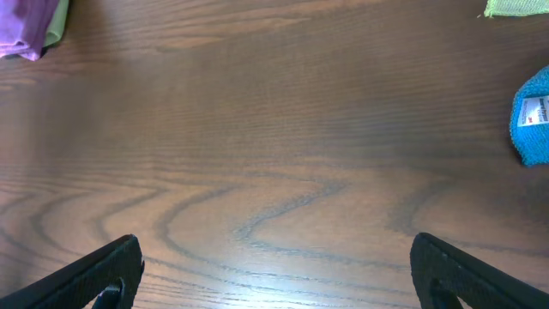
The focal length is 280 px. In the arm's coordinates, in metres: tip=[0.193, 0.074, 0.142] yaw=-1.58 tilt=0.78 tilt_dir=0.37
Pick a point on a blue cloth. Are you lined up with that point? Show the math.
Blue cloth: pixel (528, 136)
Where the gripper would land, going straight down: (335, 243)
Offset right in the image ≈ 0.145 m
Offset up in the image ≈ 0.076 m
Image right, in the arm's axes = (cos(yaw), sin(yaw)) = (cos(-1.58), sin(-1.58)) = (-0.009, -1.000)
Image up, in the arm's axes = (-sin(yaw), cos(yaw)) = (1.000, -0.009)
Move = offset right × image right + offset up × image up = 0.145 × (-0.009, -1.000) + 0.076 × (1.000, -0.009) = (0.075, -0.146) m
Goal = tip + move = (0.193, 0.074) + (0.075, -0.146) = (0.268, -0.072) m
Distance to move = √(0.075² + (-0.146)²) = 0.164 m
Lined up (within 0.02 m)? 0.164 ≥ 0.02, so no
